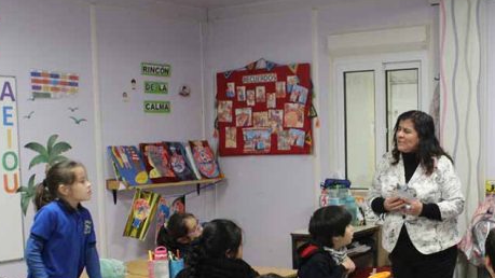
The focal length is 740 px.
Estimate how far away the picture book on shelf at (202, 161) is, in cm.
642.6
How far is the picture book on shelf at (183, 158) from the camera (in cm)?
621.1
